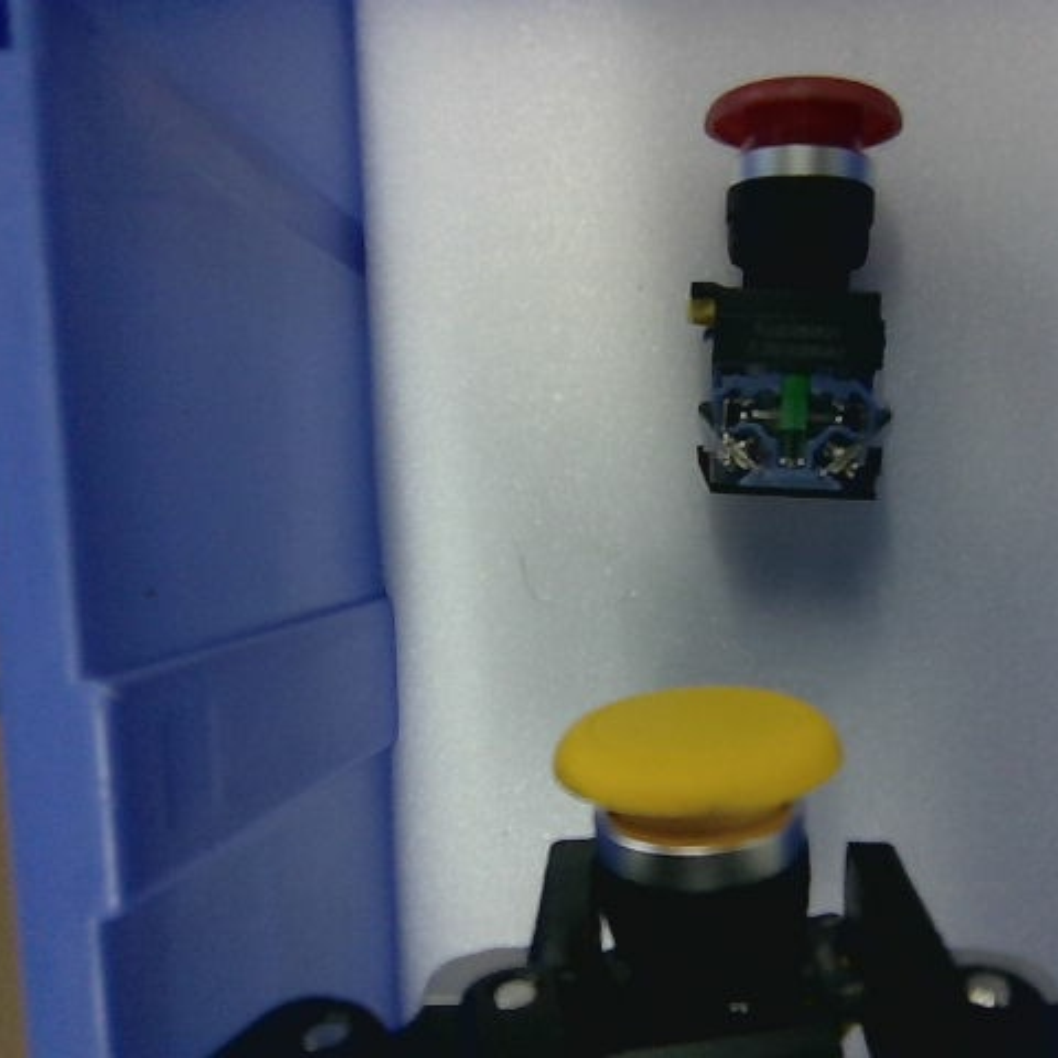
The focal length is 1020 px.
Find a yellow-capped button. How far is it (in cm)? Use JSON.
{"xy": [688, 761], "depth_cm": 13.2}
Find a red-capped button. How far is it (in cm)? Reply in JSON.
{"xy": [825, 111], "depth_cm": 19.0}
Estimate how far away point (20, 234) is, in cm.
12.1
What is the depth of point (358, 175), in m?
0.23
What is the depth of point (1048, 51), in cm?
21.8
